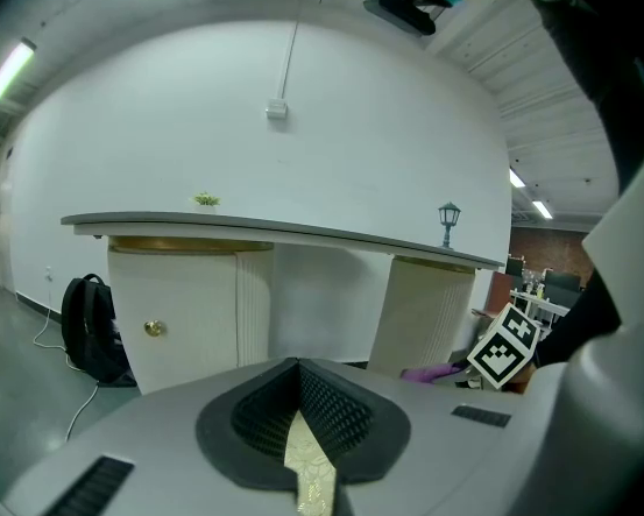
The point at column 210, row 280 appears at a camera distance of 9.3in.
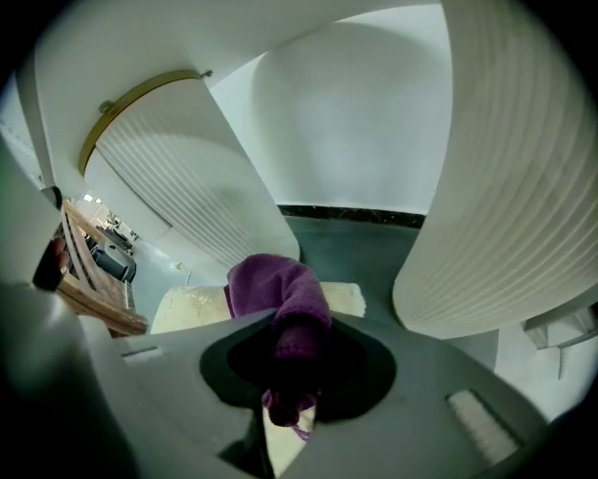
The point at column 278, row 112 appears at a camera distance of 16.0in.
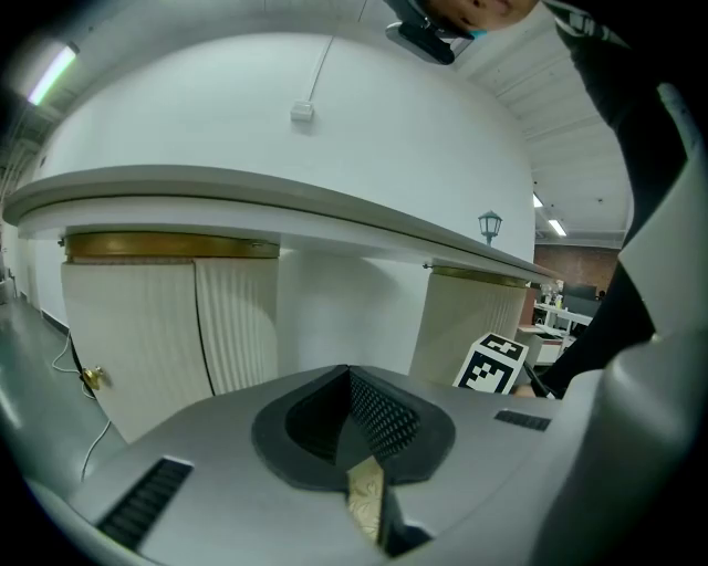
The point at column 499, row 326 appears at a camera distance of 11.9in.
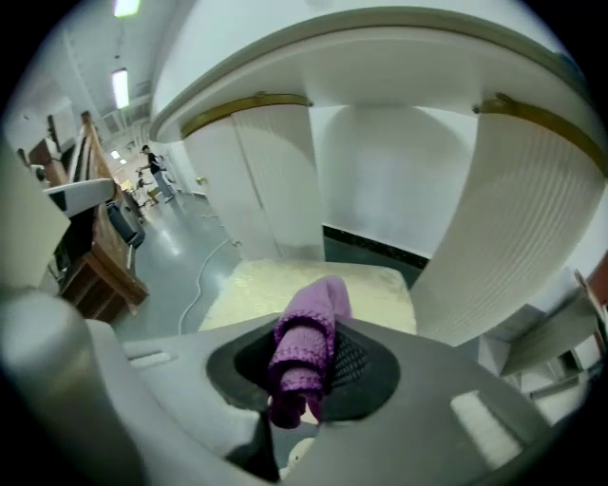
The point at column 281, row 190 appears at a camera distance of 13.9in.
